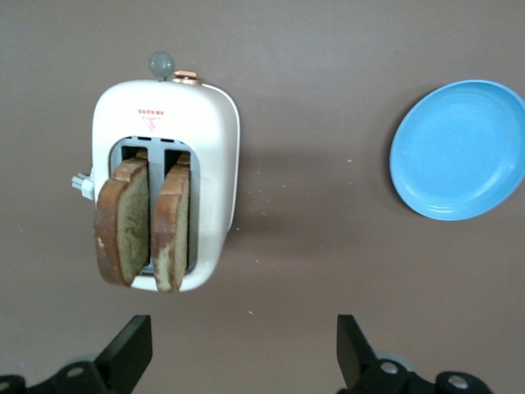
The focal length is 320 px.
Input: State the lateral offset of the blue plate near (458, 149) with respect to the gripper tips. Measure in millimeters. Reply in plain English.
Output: For the fingers to line up with the blue plate near (458, 149), the hand should shift 290 mm to the right.
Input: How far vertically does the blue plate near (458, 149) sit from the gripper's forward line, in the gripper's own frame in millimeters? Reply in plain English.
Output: To line the gripper up with the blue plate near (458, 149) in its own frame, it must move 110 mm up.
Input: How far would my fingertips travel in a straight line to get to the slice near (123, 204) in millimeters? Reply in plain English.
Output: From the fingertips, the distance to the slice near (123, 204) comes to 158 mm.
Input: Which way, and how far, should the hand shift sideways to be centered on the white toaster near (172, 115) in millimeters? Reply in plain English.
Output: The horizontal offset in the image from the tool tip to the white toaster near (172, 115) is 75 mm to the left.
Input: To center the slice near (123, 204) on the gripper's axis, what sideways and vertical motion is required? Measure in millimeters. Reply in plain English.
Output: The alignment correction needed for the slice near (123, 204) in the end effector's frame is 108 mm to the left and 50 mm up.
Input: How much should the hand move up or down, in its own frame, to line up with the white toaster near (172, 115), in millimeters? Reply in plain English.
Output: The up/down move of the end effector in its own frame that lines it up with the white toaster near (172, 115) is 129 mm up.
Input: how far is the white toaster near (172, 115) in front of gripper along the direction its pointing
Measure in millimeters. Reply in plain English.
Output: The forward distance from the fingertips along the gripper's pointing direction to the white toaster near (172, 115) is 139 mm.
